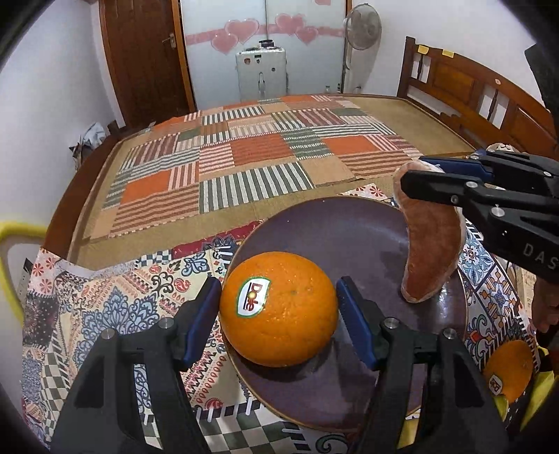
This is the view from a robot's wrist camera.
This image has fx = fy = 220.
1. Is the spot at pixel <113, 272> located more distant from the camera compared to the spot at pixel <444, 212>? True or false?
True
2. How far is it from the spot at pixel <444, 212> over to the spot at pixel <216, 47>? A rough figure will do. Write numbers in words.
Seventy-seven inches
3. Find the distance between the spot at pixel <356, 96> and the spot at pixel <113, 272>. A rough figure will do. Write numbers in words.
Fifty-seven inches
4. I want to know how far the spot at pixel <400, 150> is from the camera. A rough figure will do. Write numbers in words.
Twenty-six inches
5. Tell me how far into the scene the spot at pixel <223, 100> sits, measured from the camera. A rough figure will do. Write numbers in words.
Sixty-five inches
